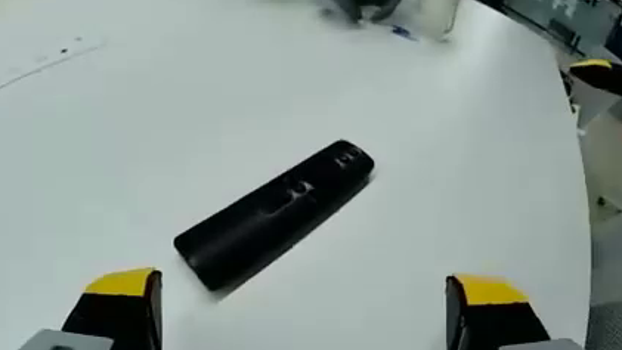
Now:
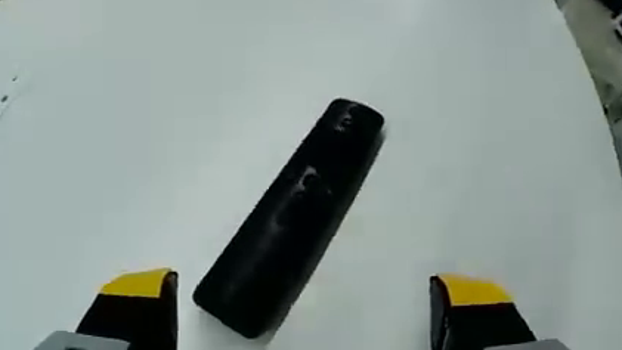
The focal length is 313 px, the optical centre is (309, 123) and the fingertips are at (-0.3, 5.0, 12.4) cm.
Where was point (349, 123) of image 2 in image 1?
[346, 160]
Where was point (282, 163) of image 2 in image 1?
[282, 171]
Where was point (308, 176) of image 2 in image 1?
[300, 186]
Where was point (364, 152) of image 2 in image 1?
[350, 185]
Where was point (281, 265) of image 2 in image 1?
[257, 241]
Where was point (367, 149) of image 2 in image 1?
[353, 183]
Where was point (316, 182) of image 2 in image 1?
[306, 192]
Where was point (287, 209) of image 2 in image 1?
[276, 204]
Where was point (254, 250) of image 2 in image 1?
[240, 225]
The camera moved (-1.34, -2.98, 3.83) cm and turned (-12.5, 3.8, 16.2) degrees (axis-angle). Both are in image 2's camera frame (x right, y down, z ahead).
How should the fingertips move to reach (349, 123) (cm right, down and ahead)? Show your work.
Same point in image 1: (346, 160)
Lens distortion: small
Without the rotation = (346, 160) rotated by (12.5, -3.8, -16.2) degrees = (324, 83)
Shift in y = 83 - 123 = -40 px
Pixels from centre = 83 - 123 = -40 px
Depth = (focal length · move down - pixels from centre · move ahead) / shift = (313 · (-2.98) - (-40) · 3.83) / (-40) = (-932.74 - (-153.2)) / (-40) = -779.54 / (-40) = 19.5 cm
Right of the camera = (x - centre x) · depth / focal length = (349 - 309) · 19.5 / 313 = 2.5 cm
Down from the camera = (y - centre y) · depth / focal length = (123 - 123) · 19.5 / 313 = 0.0 cm
Offset = (right, down, depth) - fingertips = (2.5, 0.0, 19.5) - (-0.3, 5.0, 12.4) = (2.8, -5.0, 7.1) cm
Between the fingers? no
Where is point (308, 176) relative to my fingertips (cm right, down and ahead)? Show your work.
Same point in image 1: (300, 186)
Lens distortion: small
Without the rotation = (300, 186) rotated by (12.5, -3.8, -16.2) degrees = (288, 121)
Shift in y = 121 - 176 = -55 px
Pixels from centre = 121 - 123 = -2 px
Depth = (focal length · move down - pixels from centre · move ahead) / shift = (313 · (-2.98) - (-2) · 3.83) / (-55) = (-932.74 - (-7.66)) / (-55) = -925.08 / (-55) = 16.8 cm
Right of the camera = (x - centre x) · depth / focal length = (308 - 309) · 16.8 / 313 = -0.1 cm
Down from the camera = (y - centre y) · depth / focal length = (176 - 123) · 16.8 / 313 = 2.8 cm
Offset = (right, down, depth) - fingertips = (-0.1, 2.8, 16.8) - (-0.3, 5.0, 12.4) = (0.2, -2.2, 4.4) cm
Between the fingers? no
